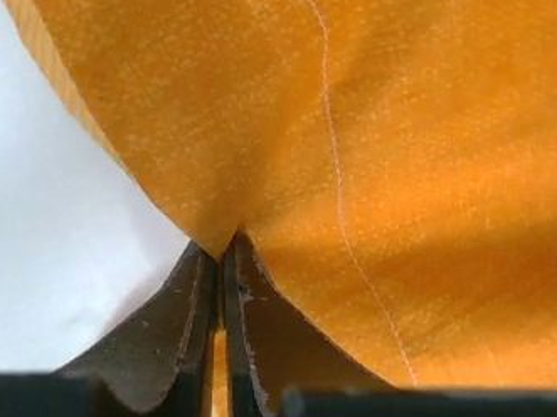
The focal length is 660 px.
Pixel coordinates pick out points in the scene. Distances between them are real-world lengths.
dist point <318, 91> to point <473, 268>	6.7 cm.
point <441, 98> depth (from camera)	14.9 cm.
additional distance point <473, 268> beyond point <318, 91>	3.3 cm.
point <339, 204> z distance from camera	15.8 cm.
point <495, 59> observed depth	14.6 cm.
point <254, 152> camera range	14.5 cm.
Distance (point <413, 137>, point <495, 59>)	2.5 cm.
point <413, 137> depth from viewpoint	15.2 cm.
